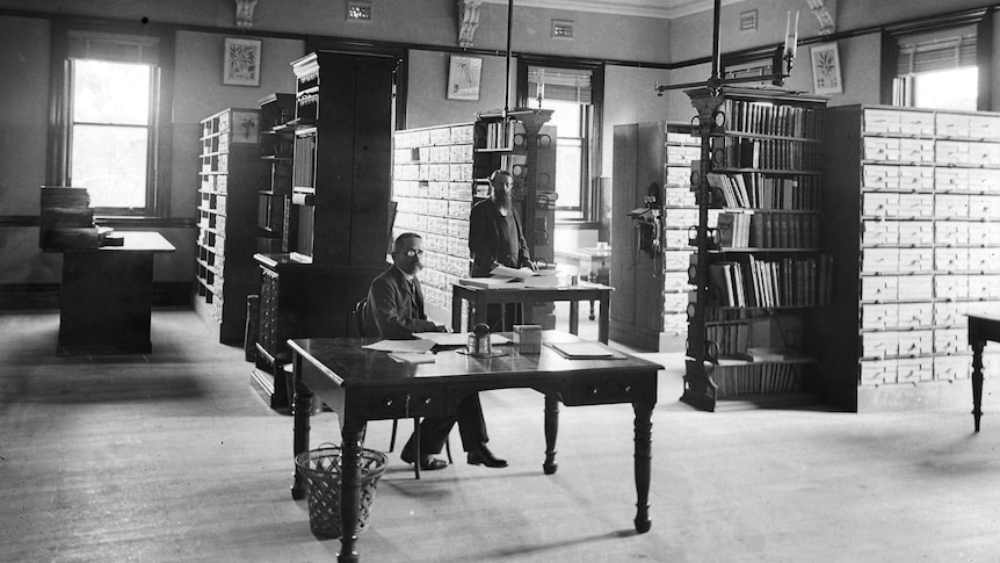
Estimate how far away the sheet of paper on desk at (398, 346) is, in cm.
440.6
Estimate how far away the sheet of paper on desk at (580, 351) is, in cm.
443.8
